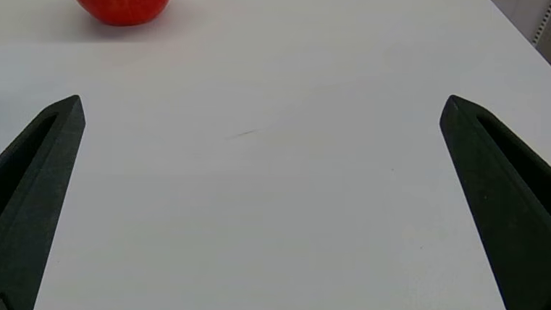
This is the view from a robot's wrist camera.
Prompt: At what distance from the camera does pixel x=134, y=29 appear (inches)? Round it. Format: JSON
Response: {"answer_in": 15}

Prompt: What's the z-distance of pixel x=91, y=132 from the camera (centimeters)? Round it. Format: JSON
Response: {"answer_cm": 29}

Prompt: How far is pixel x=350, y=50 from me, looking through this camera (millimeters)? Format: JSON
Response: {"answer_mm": 382}

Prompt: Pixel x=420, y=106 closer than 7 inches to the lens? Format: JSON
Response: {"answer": false}

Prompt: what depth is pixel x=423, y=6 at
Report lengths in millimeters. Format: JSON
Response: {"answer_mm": 443}

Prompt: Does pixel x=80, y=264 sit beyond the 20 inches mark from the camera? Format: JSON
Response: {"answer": false}

